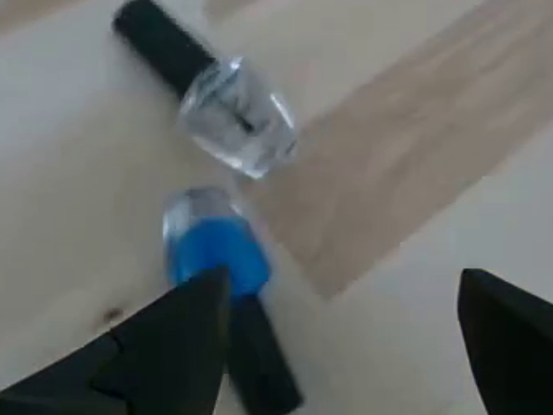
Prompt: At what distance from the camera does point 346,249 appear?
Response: Point 346,249 sits about 0.159m away.

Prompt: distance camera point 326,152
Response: Its depth is about 0.166m.

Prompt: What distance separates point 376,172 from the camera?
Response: Roughly 0.166m.

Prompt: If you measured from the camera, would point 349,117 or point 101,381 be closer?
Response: Point 101,381, by the look of it.

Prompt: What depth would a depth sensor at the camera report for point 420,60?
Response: Point 420,60 sits about 0.176m away.

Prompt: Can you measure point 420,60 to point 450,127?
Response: The distance is about 0.025m.

